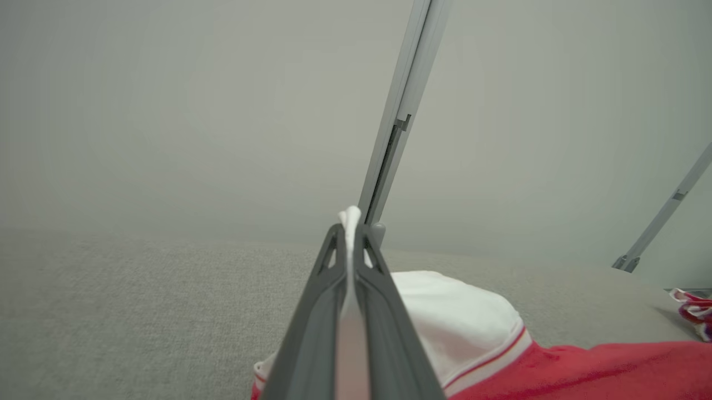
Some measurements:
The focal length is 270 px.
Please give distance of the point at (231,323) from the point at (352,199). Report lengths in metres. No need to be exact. Straight line: 0.47 m.
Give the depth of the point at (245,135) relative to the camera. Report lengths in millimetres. Somewhere near 531 mm.
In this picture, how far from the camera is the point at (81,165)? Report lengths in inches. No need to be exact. Roughly 19 in from the viewpoint.
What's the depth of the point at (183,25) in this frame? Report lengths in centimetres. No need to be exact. Approximately 43 cm.
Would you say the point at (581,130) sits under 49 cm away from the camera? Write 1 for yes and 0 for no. 0
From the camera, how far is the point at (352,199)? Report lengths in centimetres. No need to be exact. Around 65 cm.
